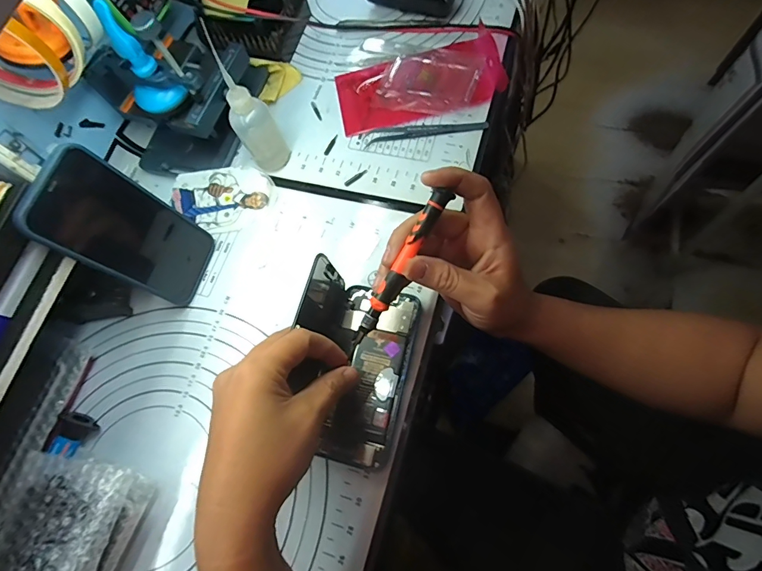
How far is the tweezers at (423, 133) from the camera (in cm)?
42.8
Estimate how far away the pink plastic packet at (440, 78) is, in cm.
44.2
